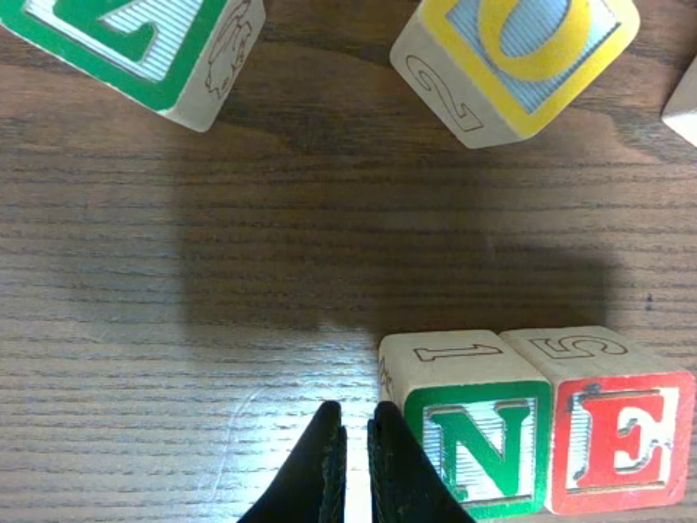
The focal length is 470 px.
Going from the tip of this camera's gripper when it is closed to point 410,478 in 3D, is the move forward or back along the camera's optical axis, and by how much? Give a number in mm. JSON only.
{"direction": "back", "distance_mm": 32}

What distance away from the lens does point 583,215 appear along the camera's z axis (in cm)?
11.7

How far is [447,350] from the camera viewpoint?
105mm

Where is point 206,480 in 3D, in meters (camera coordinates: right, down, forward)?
(-0.036, 0.056, 0.120)

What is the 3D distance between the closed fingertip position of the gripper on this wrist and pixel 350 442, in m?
0.030

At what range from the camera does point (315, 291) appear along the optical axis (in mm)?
114

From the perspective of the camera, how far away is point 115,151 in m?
0.104

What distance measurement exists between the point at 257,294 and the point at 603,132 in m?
0.092

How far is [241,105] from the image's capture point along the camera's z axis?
10.5cm

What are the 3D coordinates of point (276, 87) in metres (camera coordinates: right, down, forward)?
(-0.016, -0.039, 0.105)

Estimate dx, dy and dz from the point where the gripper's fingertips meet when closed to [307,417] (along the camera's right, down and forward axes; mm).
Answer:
(-10, 6, 25)

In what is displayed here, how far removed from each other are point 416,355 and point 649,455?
2.02 inches

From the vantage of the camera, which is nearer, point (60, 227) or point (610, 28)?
point (610, 28)

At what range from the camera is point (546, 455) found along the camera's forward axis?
0.092m

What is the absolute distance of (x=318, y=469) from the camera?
6.7cm

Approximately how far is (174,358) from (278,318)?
27mm

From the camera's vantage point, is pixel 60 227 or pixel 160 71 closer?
pixel 160 71

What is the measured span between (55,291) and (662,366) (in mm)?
133

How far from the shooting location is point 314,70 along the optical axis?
10.5cm

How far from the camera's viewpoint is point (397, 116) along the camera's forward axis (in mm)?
109

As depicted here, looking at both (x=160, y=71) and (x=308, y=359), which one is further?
(x=308, y=359)

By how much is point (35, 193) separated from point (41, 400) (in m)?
0.049

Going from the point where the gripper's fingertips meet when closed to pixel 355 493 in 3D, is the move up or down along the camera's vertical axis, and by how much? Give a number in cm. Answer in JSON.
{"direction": "down", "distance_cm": 2.8}

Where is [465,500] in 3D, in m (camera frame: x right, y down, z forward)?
(0.023, 0.047, 0.091)
